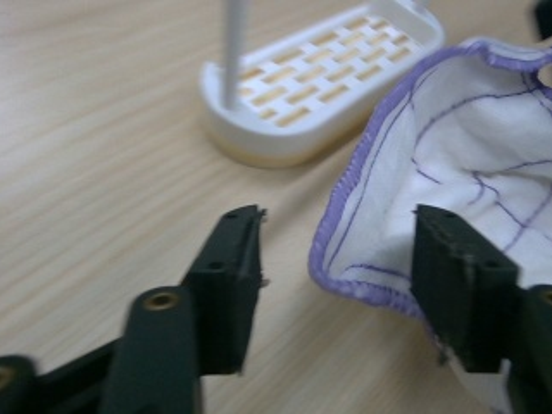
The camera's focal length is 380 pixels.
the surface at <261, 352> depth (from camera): 0.140 m
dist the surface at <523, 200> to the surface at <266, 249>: 0.130 m
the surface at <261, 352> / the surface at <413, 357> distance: 0.060 m
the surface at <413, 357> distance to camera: 0.143 m
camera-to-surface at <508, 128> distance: 0.169 m
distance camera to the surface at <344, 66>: 0.214 m
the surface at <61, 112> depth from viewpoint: 0.189 m
